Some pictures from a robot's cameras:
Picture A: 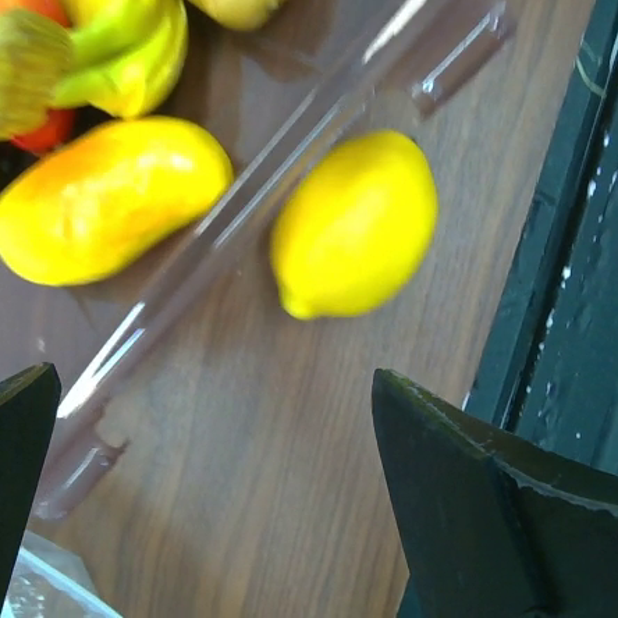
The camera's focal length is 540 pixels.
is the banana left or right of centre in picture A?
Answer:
left
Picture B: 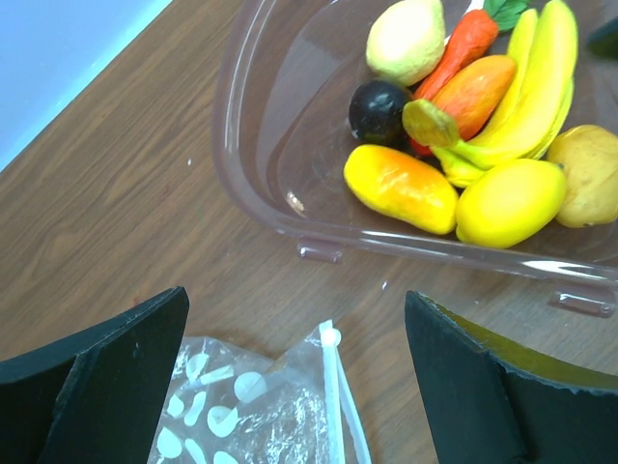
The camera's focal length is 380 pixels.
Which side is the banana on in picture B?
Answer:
right
